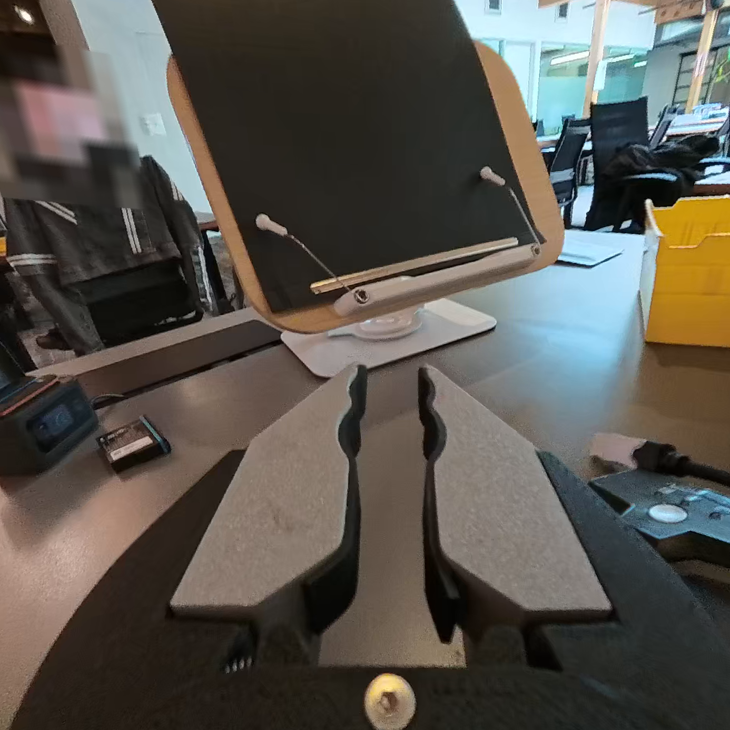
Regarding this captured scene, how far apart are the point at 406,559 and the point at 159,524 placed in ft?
0.555

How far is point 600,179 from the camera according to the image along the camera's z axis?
1998mm

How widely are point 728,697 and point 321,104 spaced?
422 millimetres

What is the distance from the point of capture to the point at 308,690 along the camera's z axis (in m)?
0.048

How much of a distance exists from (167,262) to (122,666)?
6.532ft

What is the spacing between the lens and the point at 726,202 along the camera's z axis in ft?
1.563

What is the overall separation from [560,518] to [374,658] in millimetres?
144

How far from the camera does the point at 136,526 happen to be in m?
0.270

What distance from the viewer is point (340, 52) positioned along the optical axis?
1.297 feet

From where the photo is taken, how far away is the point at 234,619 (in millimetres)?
61

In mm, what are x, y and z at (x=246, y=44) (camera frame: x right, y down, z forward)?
(-89, -244, 365)

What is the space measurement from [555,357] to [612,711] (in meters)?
0.394

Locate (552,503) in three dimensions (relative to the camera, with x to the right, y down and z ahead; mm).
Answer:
(36, 27, 77)

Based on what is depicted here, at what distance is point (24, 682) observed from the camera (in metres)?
0.187

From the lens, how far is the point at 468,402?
4.29 inches

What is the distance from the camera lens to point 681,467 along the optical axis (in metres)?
0.219

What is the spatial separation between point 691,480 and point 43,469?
45.5cm

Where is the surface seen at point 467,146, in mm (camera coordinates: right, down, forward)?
(101, -204, 423)
